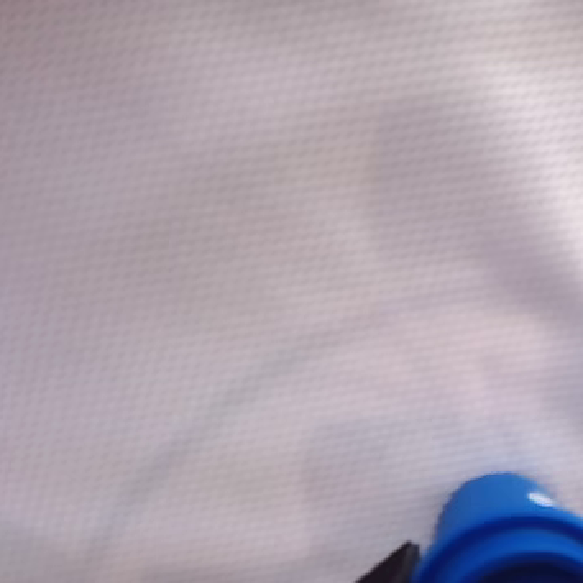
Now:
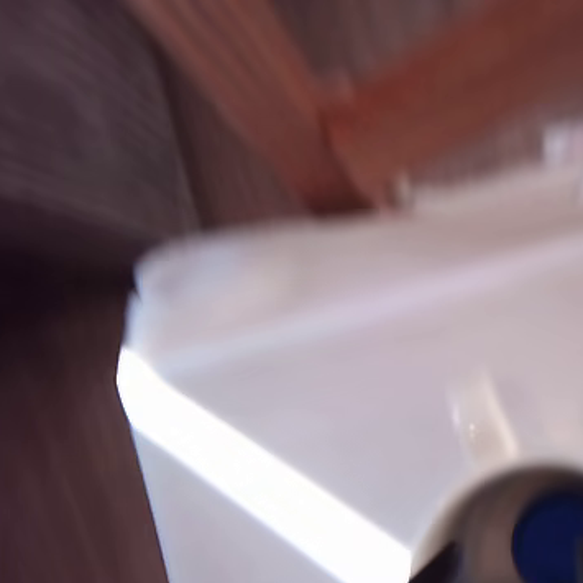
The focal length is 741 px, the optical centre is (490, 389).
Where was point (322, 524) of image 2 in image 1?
out of view
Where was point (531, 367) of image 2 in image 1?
out of view
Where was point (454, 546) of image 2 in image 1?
on the gripper
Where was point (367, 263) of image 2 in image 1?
out of view
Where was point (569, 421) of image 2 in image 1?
out of view
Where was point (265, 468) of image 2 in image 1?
out of view
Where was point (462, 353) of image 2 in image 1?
out of view
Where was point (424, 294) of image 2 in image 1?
out of view
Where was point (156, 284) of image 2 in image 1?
out of view
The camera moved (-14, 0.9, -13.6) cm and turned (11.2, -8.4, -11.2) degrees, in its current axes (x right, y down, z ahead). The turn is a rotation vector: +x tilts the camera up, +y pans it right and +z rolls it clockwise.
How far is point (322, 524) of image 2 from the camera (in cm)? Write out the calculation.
Same point in image 1: out of view, so can't triangulate
Estimated depth ≈ 29.4 cm
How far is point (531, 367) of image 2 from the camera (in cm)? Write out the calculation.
Same point in image 1: out of view, so can't triangulate
Estimated depth ≈ 28.5 cm
